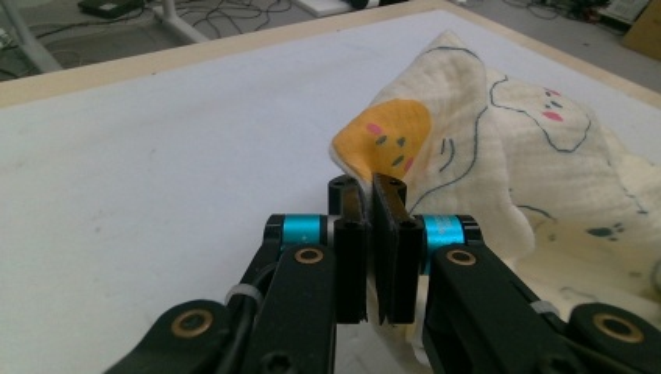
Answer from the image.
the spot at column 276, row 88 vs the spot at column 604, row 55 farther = the spot at column 604, row 55
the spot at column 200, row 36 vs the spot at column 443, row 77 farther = the spot at column 200, row 36
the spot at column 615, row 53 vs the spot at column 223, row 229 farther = the spot at column 615, row 53
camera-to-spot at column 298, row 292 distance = 6.1 centimetres
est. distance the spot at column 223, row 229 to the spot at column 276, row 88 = 14.7 centimetres
